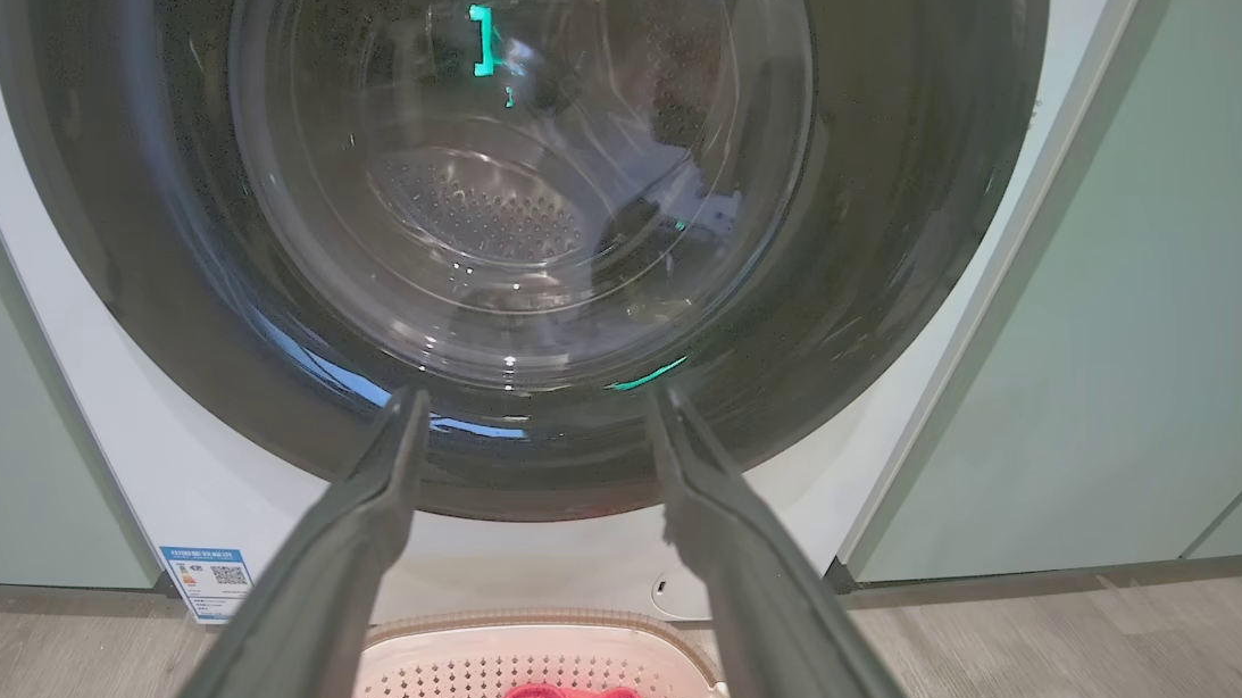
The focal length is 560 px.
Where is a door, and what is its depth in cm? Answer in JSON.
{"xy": [535, 397], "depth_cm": 37.5}
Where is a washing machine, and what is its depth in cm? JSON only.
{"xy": [203, 488], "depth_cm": 42.6}
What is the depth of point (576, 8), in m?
0.285
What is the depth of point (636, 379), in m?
0.367
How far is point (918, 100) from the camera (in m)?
0.267
